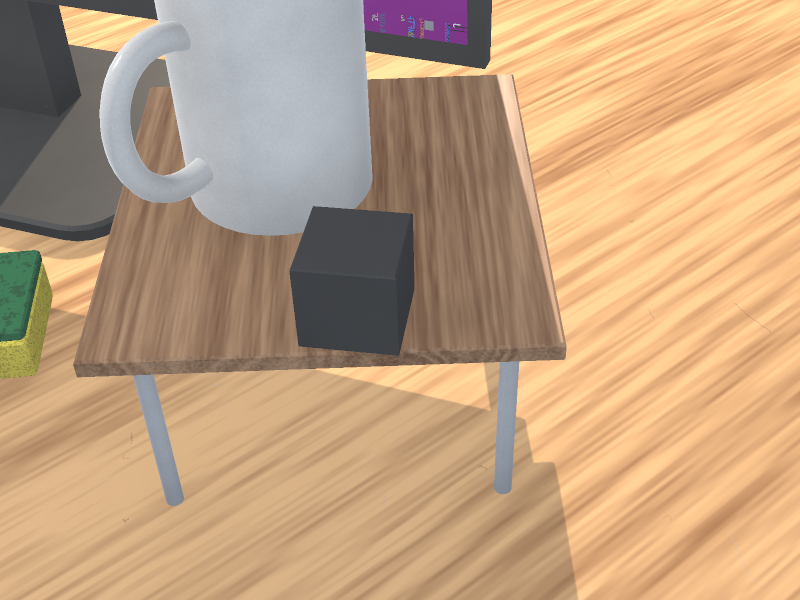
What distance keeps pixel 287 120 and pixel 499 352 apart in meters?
0.108

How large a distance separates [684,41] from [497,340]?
41.1 cm

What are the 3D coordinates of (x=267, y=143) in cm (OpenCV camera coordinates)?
(-4.6, -5.5, 38.7)

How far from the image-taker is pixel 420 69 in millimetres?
690

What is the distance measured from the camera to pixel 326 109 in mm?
387

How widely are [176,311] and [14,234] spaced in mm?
230

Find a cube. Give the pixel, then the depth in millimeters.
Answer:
(353, 280), 345 millimeters

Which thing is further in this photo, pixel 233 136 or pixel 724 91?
pixel 724 91

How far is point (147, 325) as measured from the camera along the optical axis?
379mm

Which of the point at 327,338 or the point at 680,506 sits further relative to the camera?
the point at 680,506

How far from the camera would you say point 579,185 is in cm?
59.4

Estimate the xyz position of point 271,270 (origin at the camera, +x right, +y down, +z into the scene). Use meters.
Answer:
(-0.046, -0.011, 0.399)

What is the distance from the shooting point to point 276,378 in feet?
1.612

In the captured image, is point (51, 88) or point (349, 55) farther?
point (51, 88)

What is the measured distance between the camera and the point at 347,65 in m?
0.386

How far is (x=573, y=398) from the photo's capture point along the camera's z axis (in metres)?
0.477

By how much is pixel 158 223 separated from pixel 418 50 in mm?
166

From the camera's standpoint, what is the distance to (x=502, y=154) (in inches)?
17.73
